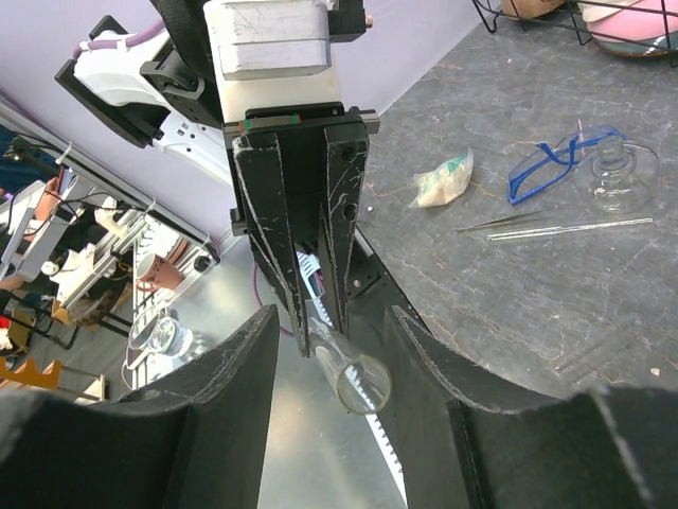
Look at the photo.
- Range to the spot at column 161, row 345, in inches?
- 31.5 inches
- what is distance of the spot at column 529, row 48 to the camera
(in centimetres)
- 67.7 centimetres
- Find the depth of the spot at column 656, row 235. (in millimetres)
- 431 millimetres
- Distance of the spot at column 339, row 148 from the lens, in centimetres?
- 20.2 centimetres
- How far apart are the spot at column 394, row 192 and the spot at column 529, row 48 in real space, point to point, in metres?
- 0.323 metres
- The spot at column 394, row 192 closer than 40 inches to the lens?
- Yep
